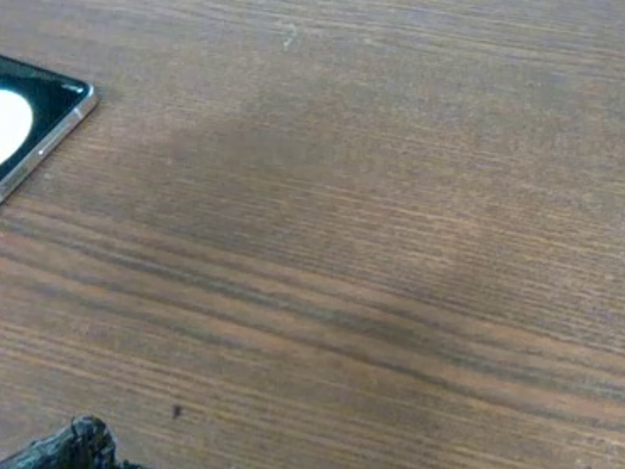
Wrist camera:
(1) Which is the closer of the two, point (70,345) or point (598,67)?
(A) point (598,67)
(B) point (70,345)
Solution: B
(2) Which is at less depth: point (279,11) or point (466,350)?
(A) point (466,350)
(B) point (279,11)
Solution: A
(3) need distance point (552,371) to point (466,350)
(A) 3.0cm
(B) 1.5cm
Solution: A
(4) Give me the depth of point (619,136).
(A) 23.1cm
(B) 46.2cm
Solution: A
(5) How much distance separates the camera from point (136,192)?
(A) 24.6cm
(B) 11.5cm
(C) 52.8cm
Solution: A
(6) Distance of point (552,371) from the lens?
(A) 10.2cm
(B) 5.8cm
(C) 17.7cm
(D) 3.4cm
Solution: C
